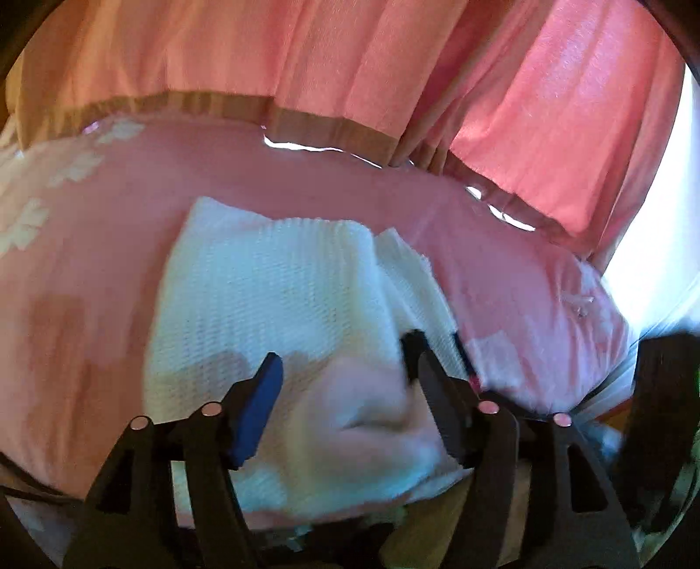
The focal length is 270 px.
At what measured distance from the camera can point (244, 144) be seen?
0.416 meters

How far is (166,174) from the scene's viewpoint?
11.92 inches

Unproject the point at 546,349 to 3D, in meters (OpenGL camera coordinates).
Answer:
(0.338, -0.110, -0.361)

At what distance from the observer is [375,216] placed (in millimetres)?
415

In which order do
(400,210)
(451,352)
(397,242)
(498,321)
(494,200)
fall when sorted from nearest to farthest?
(451,352) → (397,242) → (498,321) → (400,210) → (494,200)

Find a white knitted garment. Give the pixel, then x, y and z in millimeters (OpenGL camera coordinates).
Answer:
(280, 280), at (-52, 3, -208)

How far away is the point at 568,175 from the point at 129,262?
923 millimetres

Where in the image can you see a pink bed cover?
(110,263)

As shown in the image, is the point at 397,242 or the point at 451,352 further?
the point at 397,242

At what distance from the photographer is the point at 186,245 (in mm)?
209

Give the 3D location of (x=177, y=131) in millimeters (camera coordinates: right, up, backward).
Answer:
(-319, 286, -375)

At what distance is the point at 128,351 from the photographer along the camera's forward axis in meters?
0.162

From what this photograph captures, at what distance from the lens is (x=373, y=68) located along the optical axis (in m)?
0.370

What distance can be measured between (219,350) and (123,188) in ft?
0.987

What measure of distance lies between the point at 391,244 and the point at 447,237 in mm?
208

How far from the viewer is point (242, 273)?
0.202 metres

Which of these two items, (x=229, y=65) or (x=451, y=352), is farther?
(x=229, y=65)

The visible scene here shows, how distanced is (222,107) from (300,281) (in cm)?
45.5

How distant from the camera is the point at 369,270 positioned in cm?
23.5
